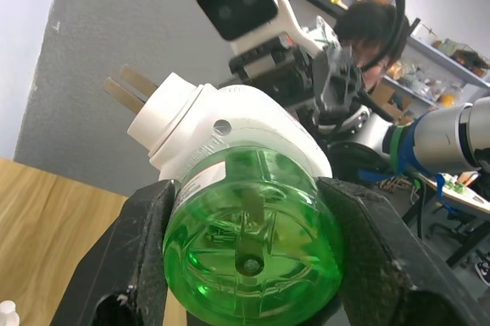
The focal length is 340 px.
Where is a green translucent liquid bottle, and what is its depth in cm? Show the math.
Position in the image: (253, 242)
Edge pixels: (164, 239), (342, 239)
Apparent size = 342 - 164 = 178 px
Actual size ≈ 4.2 cm
Depth = focal length · actual size / apparent size = 340 · 4.2 / 178 = 8.0 cm
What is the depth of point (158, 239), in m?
0.078
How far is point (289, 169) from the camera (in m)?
0.089
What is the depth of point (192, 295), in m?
0.085
